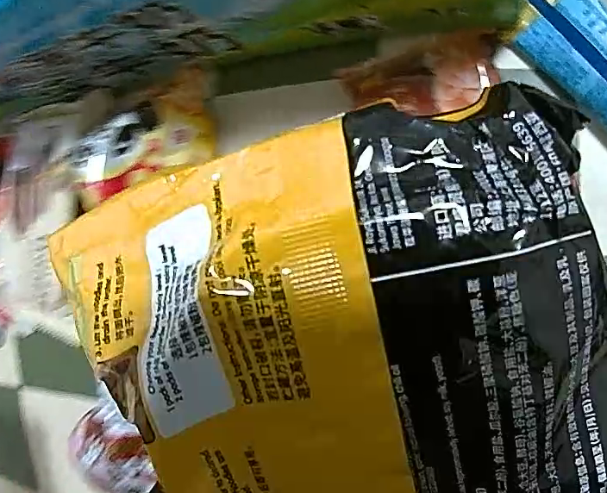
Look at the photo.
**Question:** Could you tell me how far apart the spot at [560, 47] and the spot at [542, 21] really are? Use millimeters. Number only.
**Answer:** 11

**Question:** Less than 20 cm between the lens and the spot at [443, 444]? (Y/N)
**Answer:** Y.

